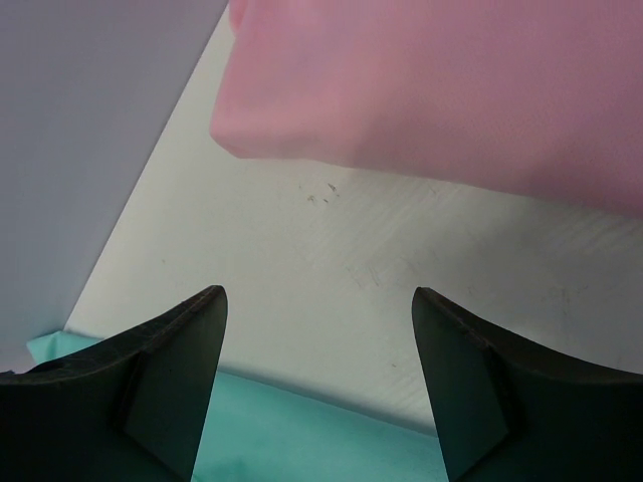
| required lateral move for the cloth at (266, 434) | left |
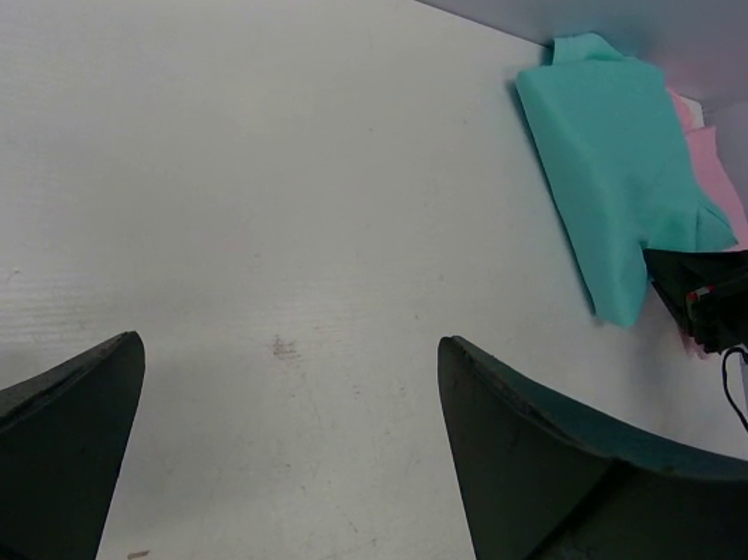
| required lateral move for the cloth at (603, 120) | right |
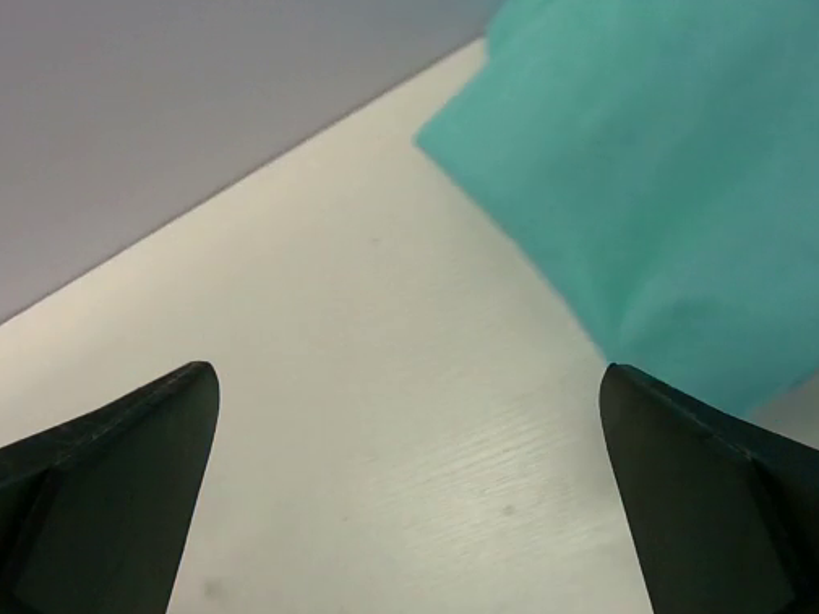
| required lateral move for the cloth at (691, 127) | right |
